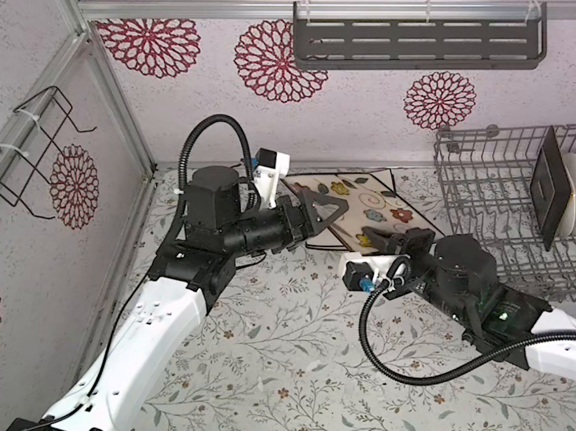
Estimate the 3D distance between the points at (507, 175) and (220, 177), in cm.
82.5
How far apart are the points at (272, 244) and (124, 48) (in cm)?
65.2
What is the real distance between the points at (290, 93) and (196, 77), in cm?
20.8
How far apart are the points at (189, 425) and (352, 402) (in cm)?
28.3
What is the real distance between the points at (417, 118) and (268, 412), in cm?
73.7
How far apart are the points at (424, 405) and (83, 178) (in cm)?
80.9
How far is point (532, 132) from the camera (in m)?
1.21
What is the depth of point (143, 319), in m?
0.50
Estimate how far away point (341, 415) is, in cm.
84.6
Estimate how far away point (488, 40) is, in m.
0.95
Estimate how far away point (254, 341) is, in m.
0.94
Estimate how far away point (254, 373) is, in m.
0.89
